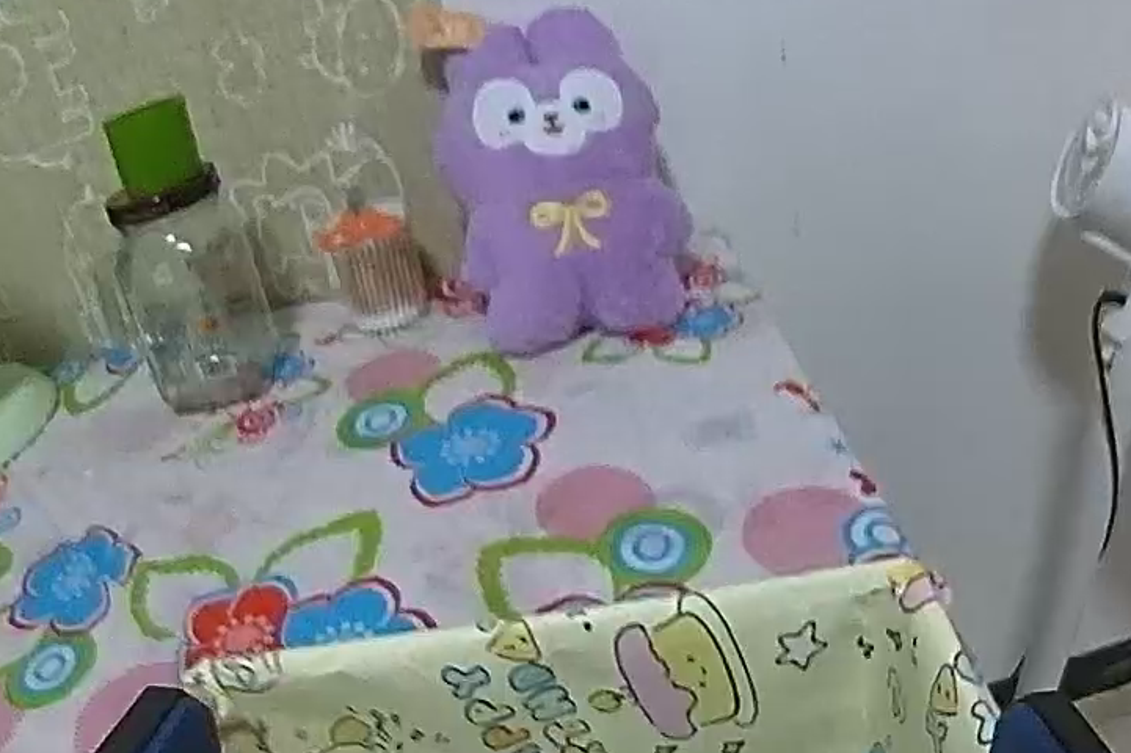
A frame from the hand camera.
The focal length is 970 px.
Operator: In normalised coordinates running from -1 at the left edge to +1 at the right edge, is the small bottle near (187, 276)'s horizontal coordinate negative or positive? Answer in JSON.
Robot: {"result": "negative"}
Operator: Which way should a wrist camera swing, left or right, to re-center its view from the purple plush bunny to the small bottle near (187, 276)? Answer in JSON.
Robot: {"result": "left"}
Operator: Treating the picture as a map oriented with south at the top, which is further south: the small bottle near (187, 276) or the purple plush bunny? Answer in JSON.
Robot: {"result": "the purple plush bunny"}
